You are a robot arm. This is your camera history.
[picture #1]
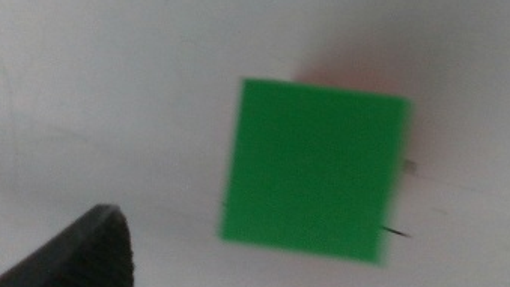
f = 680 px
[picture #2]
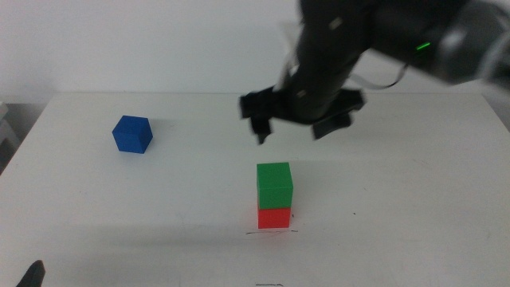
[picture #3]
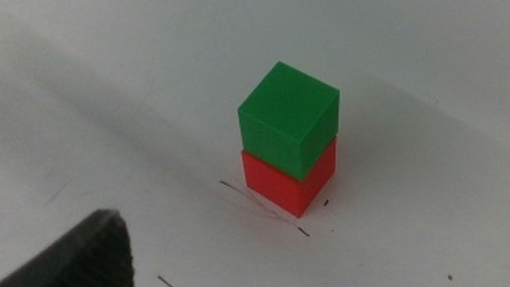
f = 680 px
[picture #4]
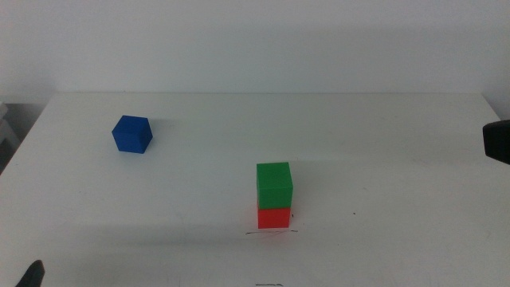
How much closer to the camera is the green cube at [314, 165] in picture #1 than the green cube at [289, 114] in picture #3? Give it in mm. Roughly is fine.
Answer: 228 mm
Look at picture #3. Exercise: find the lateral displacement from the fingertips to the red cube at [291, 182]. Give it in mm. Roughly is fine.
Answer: 16 mm left
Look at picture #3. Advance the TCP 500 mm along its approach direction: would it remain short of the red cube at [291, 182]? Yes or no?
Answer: no
